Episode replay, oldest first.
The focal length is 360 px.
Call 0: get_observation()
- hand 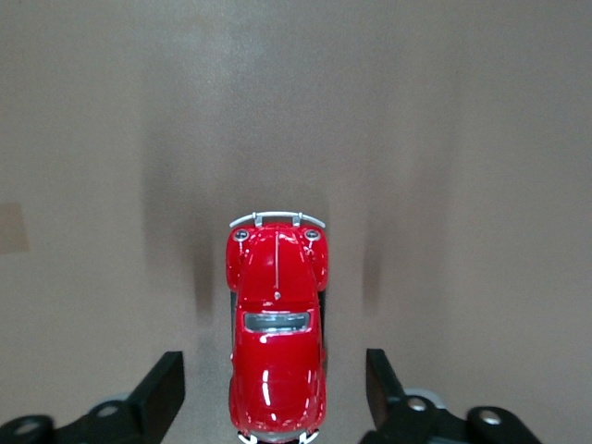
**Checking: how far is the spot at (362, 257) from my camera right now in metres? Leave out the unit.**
0.174

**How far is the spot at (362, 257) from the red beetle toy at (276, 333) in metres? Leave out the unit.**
0.059

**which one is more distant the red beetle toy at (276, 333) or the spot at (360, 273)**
spot at (360, 273)

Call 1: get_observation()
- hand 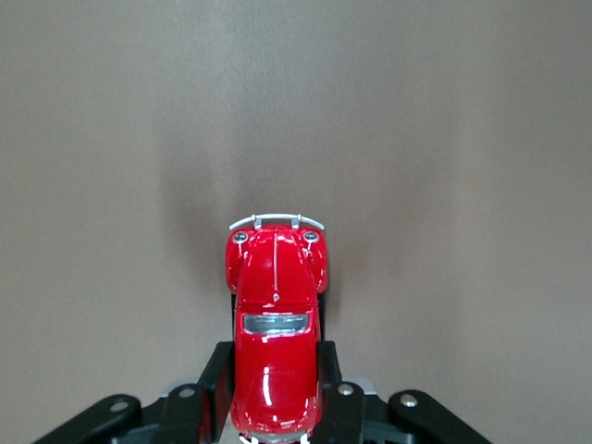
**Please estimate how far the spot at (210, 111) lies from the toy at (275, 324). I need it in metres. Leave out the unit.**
0.099

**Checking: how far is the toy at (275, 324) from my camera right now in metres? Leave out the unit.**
0.135

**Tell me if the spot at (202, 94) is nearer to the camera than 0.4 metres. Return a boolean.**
true

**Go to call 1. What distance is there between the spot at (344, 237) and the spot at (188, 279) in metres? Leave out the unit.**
0.077

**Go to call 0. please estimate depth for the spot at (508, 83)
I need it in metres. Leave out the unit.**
0.168

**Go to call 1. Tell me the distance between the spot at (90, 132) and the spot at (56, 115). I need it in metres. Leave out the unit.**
0.017

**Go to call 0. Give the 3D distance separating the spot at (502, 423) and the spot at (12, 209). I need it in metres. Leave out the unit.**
0.206

